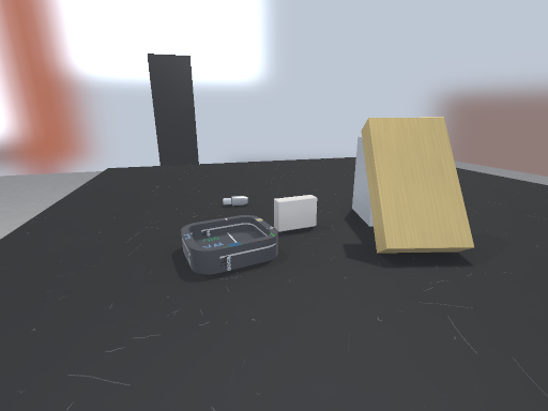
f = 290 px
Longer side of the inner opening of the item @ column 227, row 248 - 0.073 m
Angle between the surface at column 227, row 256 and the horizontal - 90 deg
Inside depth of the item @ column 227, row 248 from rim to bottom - 0.016 m
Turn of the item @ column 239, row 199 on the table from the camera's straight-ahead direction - 79 deg
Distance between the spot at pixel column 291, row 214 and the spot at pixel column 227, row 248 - 0.114 m
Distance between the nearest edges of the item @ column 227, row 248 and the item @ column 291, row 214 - 0.025 m
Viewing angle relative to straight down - 73 deg
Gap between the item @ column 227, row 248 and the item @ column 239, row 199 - 0.107 m
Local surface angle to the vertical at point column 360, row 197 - 0 deg
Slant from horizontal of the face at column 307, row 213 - 90 deg
